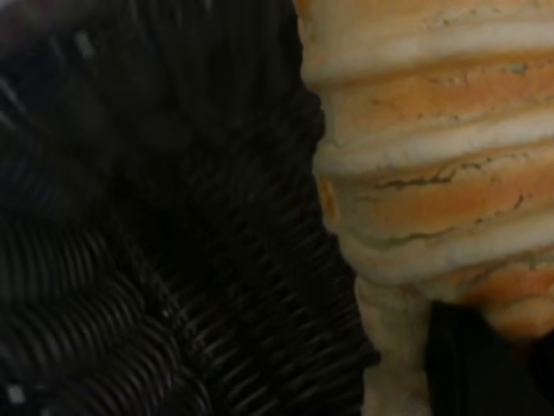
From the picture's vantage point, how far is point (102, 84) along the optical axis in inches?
8.84

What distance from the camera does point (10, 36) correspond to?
0.218 metres

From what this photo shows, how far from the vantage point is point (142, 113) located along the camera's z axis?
0.743 feet
